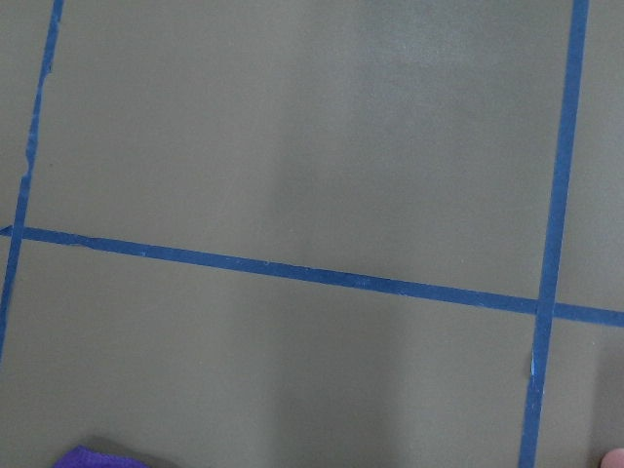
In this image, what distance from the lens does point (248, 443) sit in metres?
0.32

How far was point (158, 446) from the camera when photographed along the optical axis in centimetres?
33.5

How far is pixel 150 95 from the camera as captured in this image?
35.4 cm

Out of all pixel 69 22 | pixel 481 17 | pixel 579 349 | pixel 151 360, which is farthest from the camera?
pixel 69 22

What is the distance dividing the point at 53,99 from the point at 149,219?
133 mm

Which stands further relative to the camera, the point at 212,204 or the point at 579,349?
the point at 212,204

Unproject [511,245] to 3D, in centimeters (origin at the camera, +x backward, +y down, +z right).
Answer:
(-30.3, 0.9, 13.3)

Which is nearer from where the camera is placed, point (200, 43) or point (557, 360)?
point (557, 360)

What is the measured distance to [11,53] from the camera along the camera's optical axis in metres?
0.38

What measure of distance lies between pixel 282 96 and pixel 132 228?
154 mm

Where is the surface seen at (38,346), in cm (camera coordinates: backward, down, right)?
(-35.6, 9.0, -21.7)

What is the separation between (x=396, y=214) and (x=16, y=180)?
1.009 ft

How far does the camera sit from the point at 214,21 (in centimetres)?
34.9

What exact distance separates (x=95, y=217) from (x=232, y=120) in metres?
0.13

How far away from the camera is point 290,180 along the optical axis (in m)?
0.33

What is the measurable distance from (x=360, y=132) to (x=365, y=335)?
145mm

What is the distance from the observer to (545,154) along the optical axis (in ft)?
0.99

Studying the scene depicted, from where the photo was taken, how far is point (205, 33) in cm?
34.9

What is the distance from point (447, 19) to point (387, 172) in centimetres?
11.6

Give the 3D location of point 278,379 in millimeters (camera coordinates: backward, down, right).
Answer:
(-323, 106, -25)

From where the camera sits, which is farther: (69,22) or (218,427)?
(69,22)

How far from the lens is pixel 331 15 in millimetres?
334

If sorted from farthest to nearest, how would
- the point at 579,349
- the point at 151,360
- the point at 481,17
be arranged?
the point at 151,360, the point at 481,17, the point at 579,349
